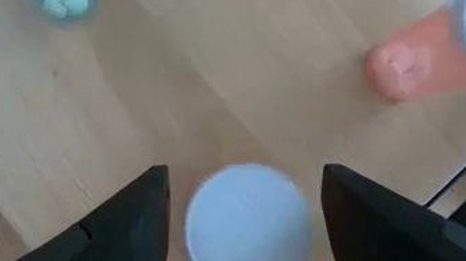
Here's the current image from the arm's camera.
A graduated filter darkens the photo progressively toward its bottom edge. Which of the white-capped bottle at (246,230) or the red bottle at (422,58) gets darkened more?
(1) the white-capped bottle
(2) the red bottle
1

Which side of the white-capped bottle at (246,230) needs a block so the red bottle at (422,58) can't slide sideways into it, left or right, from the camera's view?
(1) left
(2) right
2

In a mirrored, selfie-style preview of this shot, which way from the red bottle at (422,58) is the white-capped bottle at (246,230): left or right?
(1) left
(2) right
2

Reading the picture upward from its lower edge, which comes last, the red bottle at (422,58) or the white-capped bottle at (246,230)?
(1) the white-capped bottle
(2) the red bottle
2

